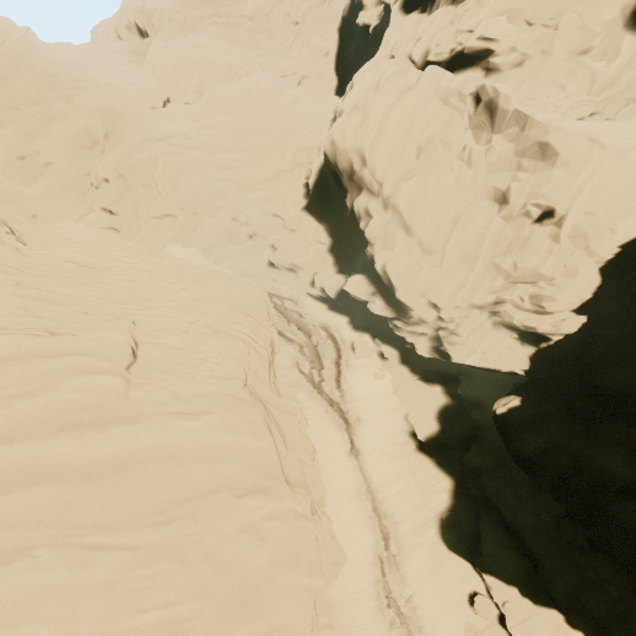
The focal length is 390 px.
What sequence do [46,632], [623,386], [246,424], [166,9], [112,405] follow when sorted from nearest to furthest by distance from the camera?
[46,632] → [112,405] → [246,424] → [623,386] → [166,9]

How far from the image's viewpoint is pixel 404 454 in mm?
24423

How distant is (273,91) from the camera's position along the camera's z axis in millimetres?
38580

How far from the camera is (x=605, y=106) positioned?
2199 centimetres

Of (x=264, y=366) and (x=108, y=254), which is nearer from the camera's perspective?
(x=264, y=366)

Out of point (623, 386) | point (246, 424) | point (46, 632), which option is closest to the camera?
point (46, 632)

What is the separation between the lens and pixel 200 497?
11.4 m

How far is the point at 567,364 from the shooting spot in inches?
724

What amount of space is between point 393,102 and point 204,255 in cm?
2094

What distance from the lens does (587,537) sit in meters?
18.2

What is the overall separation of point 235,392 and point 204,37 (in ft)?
147

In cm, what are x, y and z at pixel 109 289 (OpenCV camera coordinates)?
(-912, -131, 1799)

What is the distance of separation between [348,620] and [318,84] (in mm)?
50932

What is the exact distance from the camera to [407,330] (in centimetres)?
2533

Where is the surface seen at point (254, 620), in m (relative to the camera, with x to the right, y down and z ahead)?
(-1.62, 7.93, 10.75)

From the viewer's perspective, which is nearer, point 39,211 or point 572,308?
point 572,308

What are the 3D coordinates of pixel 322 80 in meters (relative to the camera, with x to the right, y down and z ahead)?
(0.64, -28.82, 46.66)

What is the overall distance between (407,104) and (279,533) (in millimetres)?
20829

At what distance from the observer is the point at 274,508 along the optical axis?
12211mm

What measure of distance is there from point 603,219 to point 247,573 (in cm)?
1918

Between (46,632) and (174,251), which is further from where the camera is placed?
(174,251)

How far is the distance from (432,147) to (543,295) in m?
9.48

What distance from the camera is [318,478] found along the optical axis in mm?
16139
